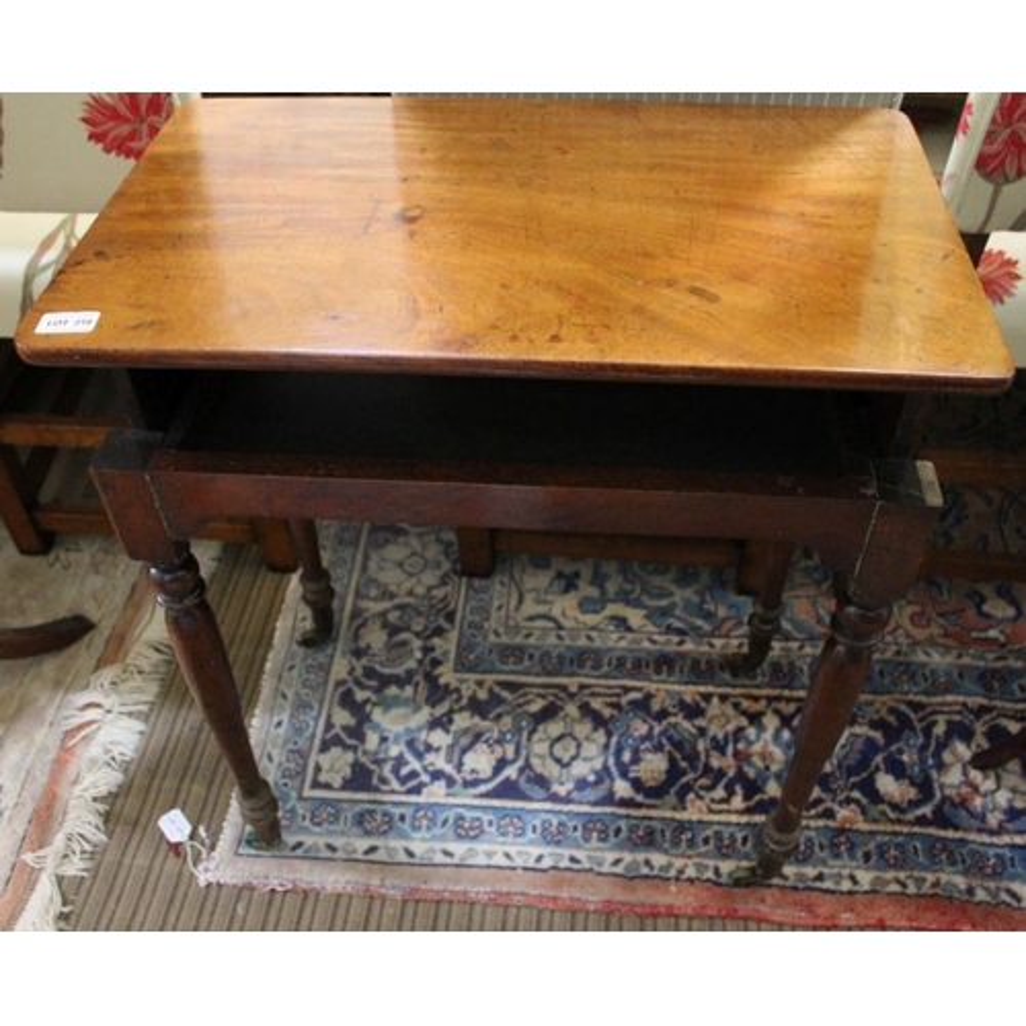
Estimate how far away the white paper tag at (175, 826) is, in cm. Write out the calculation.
Edges: (165, 812), (186, 843)
Actual size ≈ 4.3 cm
Apparent size = √((186 - 165)² + (843 - 812)²) = 37 px
Focal length ≈ 1000 px
Distance = focal length · actual size / apparent size = 1000 · 4.3 / 37 = 116.2 cm
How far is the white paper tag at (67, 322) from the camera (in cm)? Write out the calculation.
Edges: (37, 324), (98, 322)
Actual size ≈ 4.3 cm
Apparent size = √((98 - 37)² + (324 - 322)²) = 61 px
Distance = focal length · actual size / apparent size = 1000 · 4.3 / 61 = 70.5 cm
